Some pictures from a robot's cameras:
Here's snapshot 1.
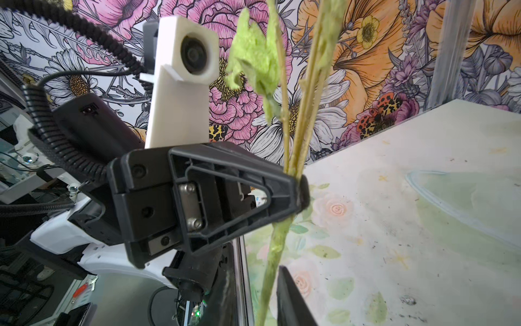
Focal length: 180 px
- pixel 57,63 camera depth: 15.6 in
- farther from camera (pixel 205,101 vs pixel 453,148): pixel 453,148
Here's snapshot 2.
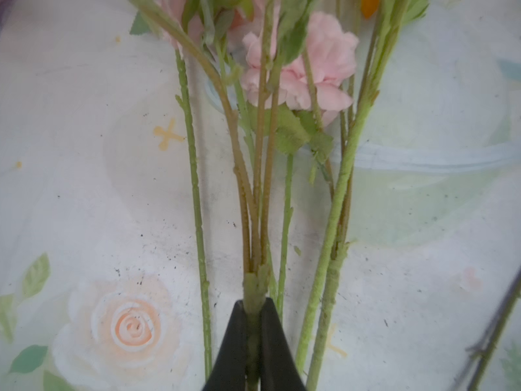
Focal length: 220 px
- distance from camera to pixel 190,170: 6.4 in
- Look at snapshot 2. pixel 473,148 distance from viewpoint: 6.9 in
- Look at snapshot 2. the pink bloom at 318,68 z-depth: 5.2 in
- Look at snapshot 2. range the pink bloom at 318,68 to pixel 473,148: 5.6 in
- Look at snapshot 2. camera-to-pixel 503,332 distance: 6.7 in
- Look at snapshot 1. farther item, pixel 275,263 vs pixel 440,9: pixel 440,9
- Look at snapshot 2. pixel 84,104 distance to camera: 6.4 in
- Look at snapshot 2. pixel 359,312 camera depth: 6.5 in
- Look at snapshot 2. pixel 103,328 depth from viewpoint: 6.2 in
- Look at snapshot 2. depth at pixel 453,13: 7.0 in
